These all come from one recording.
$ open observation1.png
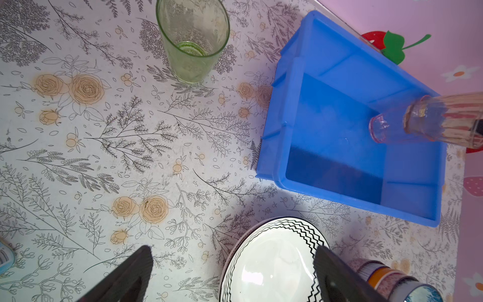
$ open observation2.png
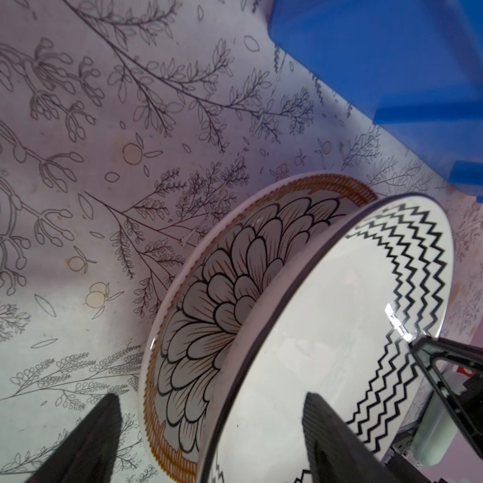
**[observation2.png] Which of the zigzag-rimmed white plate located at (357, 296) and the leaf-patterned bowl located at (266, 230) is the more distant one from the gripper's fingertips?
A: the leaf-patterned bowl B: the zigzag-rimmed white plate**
B

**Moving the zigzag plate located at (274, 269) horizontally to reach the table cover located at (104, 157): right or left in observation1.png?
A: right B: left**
B

